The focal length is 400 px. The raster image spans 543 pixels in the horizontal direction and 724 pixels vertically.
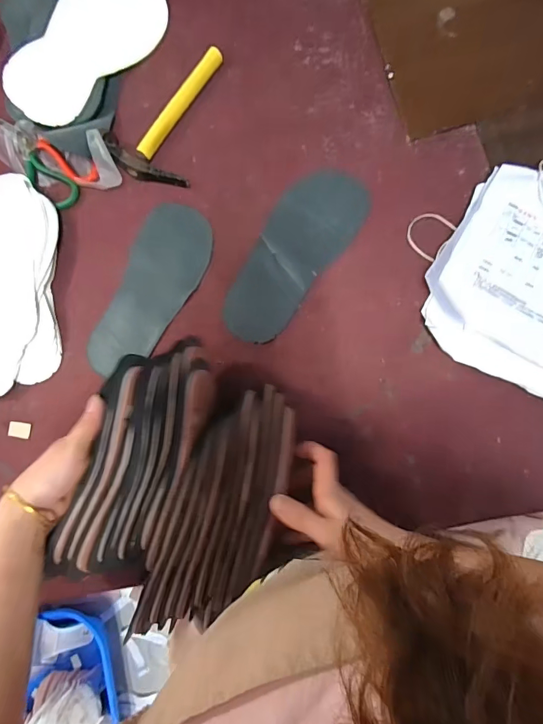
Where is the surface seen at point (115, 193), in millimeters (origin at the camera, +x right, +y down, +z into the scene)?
(-208, -222, 535)

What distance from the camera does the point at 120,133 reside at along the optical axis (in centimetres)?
55.4

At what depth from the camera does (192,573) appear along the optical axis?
1.269 ft

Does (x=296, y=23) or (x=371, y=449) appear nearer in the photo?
(x=371, y=449)

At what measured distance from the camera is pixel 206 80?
0.551 m

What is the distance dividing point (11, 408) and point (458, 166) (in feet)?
2.090

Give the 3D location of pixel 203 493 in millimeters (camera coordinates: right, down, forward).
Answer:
(-68, 132, 385)

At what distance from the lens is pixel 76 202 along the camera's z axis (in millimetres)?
546

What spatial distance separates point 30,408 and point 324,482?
1.281 feet

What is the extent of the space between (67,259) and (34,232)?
0.160 ft

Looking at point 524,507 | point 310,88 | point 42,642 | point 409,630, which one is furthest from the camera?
point 42,642

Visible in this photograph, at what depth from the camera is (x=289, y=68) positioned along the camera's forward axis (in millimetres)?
557

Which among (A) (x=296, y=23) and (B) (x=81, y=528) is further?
(A) (x=296, y=23)

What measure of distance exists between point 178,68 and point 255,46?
0.112 meters

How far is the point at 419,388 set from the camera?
467 mm

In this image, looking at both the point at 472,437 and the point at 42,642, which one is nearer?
the point at 472,437

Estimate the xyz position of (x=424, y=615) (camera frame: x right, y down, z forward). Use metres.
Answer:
(0.071, 0.119, 0.181)

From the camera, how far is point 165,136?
546 mm

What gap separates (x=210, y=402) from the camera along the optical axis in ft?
1.375

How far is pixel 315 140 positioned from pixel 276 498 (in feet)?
1.463

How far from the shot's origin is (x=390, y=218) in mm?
502

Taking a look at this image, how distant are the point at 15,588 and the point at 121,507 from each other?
0.359 ft

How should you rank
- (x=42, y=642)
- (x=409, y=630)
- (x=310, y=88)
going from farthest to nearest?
1. (x=42, y=642)
2. (x=310, y=88)
3. (x=409, y=630)
